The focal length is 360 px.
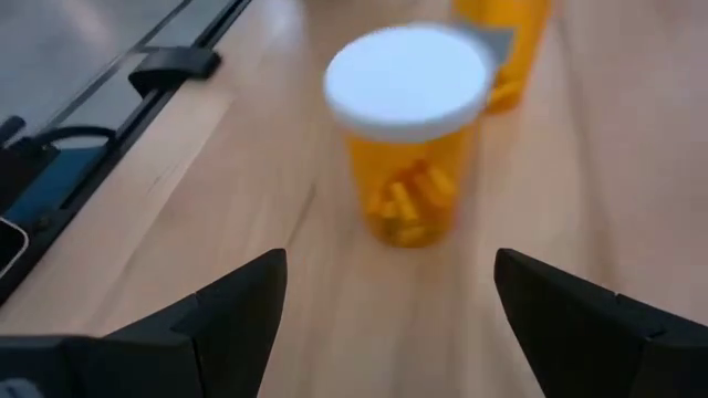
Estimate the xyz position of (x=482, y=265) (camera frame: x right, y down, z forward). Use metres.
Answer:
(0.046, 0.024, 0.130)

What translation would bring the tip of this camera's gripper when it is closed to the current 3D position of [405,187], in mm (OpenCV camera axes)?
(5, -23, 7)

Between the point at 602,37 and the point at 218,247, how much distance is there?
234 mm

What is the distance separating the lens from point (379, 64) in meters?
0.100

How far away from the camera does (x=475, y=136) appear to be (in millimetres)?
169

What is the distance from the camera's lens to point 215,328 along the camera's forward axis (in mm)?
64

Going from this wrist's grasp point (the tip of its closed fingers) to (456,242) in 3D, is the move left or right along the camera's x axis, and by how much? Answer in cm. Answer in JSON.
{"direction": "right", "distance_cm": 2.8}

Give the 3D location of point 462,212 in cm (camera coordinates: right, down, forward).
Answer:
(4.3, 0.5, 14.5)

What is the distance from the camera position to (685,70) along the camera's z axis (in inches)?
7.01

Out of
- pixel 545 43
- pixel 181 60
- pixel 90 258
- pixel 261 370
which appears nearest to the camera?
pixel 261 370

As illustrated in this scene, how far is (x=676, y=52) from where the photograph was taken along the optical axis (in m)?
0.187

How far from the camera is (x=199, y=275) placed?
5.62 inches

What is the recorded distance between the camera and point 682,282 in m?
0.118

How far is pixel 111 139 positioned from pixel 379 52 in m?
0.177

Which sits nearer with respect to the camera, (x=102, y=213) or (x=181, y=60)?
(x=102, y=213)

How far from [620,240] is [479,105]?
0.275 feet

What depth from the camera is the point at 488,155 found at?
161 millimetres

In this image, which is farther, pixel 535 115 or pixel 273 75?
pixel 273 75

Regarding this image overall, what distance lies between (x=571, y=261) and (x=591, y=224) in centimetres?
1.9

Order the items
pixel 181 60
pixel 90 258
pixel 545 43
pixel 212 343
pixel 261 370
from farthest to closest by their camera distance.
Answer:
pixel 181 60 > pixel 545 43 > pixel 90 258 > pixel 261 370 > pixel 212 343

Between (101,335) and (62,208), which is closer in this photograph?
(101,335)

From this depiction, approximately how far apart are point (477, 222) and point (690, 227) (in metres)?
0.074

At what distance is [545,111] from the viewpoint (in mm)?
173

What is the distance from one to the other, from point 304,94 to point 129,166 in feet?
0.333

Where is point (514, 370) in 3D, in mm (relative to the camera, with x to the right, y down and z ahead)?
(48, 52, 109)

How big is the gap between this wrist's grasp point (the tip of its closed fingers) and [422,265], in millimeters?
28

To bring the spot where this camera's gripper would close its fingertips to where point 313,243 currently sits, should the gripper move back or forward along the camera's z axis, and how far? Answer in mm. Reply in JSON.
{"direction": "forward", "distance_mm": 36}
